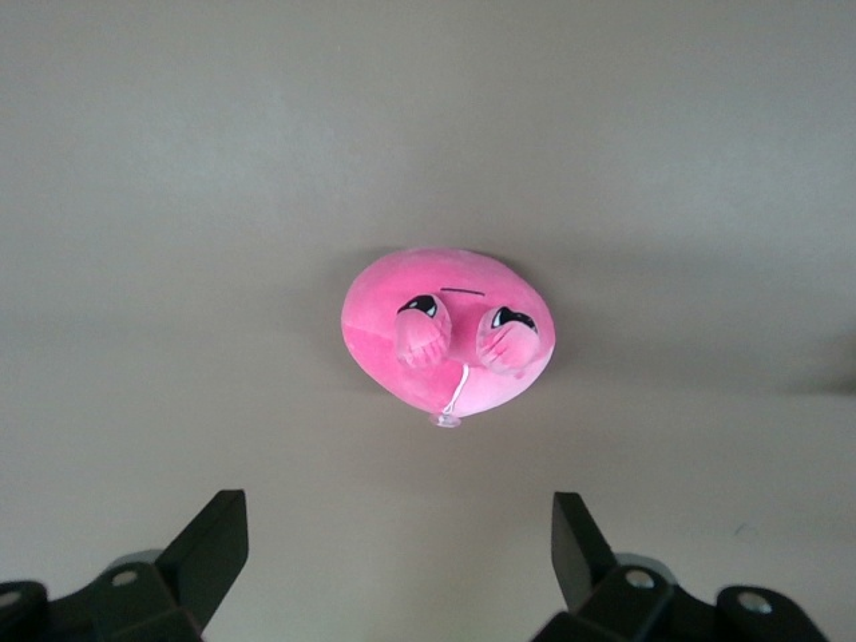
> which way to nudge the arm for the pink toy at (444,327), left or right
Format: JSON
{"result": "right"}
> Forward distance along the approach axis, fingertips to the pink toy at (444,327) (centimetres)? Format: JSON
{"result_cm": 21.1}
